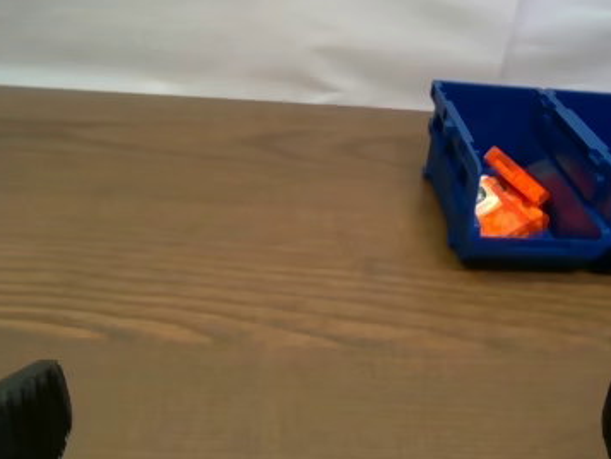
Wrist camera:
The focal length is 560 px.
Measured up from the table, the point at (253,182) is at 0.0 cm.
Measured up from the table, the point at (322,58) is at 5.6 cm.
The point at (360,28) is 9.0 cm above the table.
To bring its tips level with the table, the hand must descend 16.5 cm.
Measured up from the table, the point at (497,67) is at 6.2 cm.
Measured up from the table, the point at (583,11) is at 12.6 cm.
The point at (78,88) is 0.0 cm above the table.
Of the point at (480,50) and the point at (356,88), the point at (356,88) is lower.
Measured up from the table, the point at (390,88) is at 2.8 cm.
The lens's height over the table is 24.7 cm.
